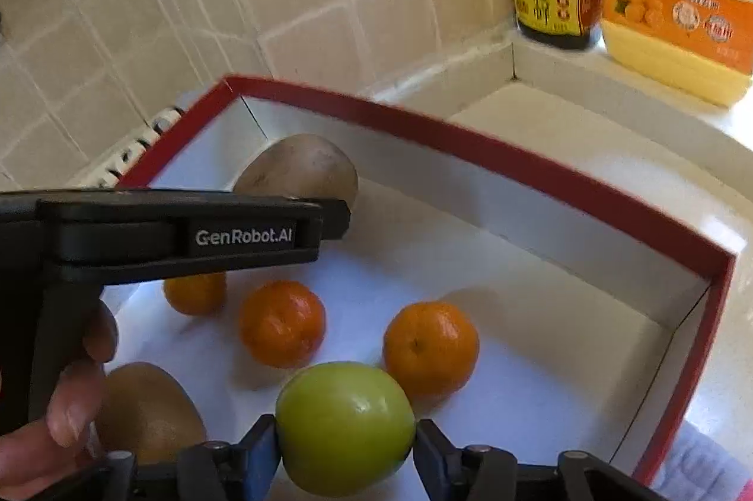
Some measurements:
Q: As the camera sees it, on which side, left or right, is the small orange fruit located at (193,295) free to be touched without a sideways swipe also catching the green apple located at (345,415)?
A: Left
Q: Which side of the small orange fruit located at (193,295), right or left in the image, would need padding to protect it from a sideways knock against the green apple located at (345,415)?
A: Right
